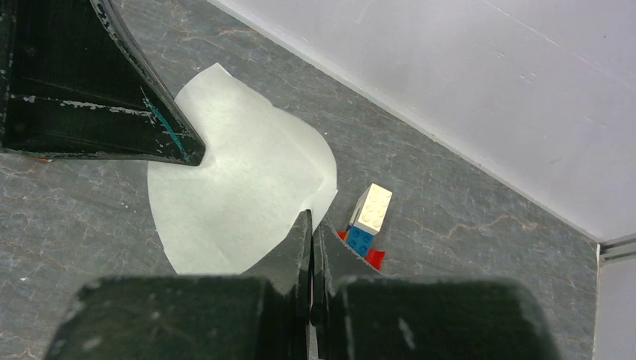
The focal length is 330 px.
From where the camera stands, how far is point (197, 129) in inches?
6.67

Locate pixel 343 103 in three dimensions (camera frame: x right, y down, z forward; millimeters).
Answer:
(52, -145, 610)

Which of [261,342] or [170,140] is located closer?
[261,342]

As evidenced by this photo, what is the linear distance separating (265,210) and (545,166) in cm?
59.0

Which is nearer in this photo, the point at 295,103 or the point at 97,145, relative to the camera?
the point at 97,145

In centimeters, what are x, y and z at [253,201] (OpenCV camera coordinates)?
(-3.2, 1.0, 16.6)

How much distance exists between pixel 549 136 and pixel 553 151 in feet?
0.104

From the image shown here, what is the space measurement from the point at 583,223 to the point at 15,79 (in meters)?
0.792

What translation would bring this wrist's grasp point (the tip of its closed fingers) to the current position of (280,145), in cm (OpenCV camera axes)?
(-1.7, -3.5, 1.7)

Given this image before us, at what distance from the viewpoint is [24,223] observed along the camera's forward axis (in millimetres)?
405

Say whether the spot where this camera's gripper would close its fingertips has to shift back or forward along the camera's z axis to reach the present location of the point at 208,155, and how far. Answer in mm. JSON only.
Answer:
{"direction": "forward", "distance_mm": 23}

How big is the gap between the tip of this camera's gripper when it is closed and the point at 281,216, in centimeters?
2.0

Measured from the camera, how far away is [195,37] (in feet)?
1.972

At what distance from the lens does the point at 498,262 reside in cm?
53.3

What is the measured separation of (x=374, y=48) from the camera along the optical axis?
1.890ft

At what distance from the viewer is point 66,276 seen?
1.279ft

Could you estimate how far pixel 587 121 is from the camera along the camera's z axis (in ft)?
1.569

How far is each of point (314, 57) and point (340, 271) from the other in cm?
62.2

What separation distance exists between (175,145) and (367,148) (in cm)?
44.8

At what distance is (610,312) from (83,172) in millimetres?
850

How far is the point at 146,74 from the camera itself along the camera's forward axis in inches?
5.31

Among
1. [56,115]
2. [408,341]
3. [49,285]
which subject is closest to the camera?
[408,341]

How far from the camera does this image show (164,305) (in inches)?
1.26

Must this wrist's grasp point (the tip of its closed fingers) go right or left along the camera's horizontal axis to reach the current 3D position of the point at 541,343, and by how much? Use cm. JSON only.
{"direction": "right", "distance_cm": 2.3}

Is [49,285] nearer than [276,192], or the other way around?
[276,192]

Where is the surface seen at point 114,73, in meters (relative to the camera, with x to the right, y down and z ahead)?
(-0.081, -0.043, 0.128)

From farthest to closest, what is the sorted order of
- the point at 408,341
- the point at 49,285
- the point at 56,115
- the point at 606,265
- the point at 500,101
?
the point at 606,265 > the point at 500,101 > the point at 49,285 > the point at 56,115 > the point at 408,341
